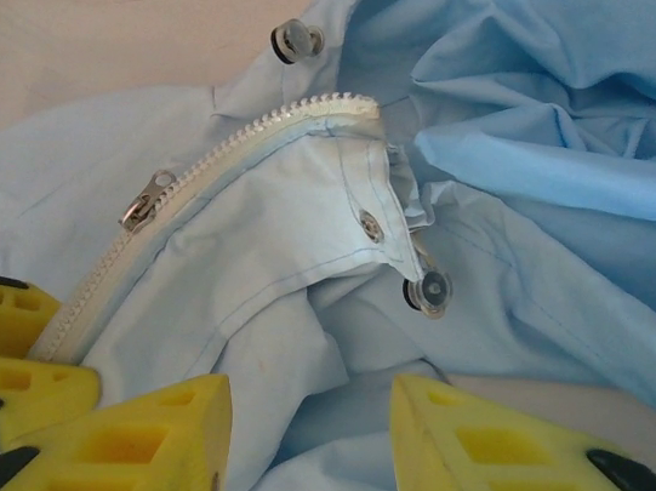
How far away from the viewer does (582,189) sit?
0.487ft

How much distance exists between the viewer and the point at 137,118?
26.1cm

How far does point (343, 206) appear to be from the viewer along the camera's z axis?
168mm

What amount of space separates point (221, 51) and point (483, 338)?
0.837 ft

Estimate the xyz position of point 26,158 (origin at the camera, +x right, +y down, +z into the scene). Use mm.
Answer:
(-196, -57, 296)

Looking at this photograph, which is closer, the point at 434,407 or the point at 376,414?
the point at 434,407

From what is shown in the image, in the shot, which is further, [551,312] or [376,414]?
[376,414]

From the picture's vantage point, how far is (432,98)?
21.3 centimetres

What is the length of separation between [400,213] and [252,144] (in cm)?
5.8

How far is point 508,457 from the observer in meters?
0.075

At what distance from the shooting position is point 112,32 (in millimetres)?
385

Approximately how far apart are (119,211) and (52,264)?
52mm

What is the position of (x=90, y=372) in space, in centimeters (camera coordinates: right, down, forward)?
(-8.6, 4.6, 17.0)

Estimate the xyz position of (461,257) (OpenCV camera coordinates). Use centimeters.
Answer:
(4.6, 0.4, 16.9)

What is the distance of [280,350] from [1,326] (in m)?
0.108

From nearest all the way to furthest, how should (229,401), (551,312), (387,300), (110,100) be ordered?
(229,401)
(551,312)
(387,300)
(110,100)

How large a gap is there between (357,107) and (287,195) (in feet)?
0.140

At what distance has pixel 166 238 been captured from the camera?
0.180 m

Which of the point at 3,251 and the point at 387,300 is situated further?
the point at 3,251

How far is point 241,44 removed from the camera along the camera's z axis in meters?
0.310

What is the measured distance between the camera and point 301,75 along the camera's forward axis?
207 mm

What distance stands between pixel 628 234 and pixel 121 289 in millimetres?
174

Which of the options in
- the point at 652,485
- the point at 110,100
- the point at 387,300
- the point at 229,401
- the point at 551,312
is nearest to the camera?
the point at 652,485
